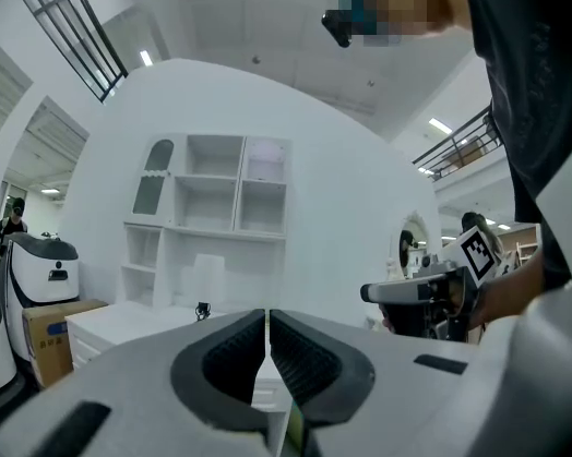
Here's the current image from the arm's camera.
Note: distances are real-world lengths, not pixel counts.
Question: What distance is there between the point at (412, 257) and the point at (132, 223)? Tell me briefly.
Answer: I'd say 212.4 cm.

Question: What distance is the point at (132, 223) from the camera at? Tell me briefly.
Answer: It's 70.7 cm away.

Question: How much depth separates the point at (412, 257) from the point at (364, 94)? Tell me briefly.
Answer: About 296.3 cm.

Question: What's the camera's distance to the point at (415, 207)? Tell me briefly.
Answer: The camera is 148.0 cm from the point at (415, 207).

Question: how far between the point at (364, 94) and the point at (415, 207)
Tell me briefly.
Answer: I get 511.9 cm.

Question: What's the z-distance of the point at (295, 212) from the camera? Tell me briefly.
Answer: Its depth is about 117.7 cm.

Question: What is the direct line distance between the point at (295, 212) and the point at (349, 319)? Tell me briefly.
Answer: Looks like 88.5 cm.

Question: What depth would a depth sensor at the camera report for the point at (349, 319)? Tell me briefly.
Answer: It's roughly 110.6 cm from the lens.

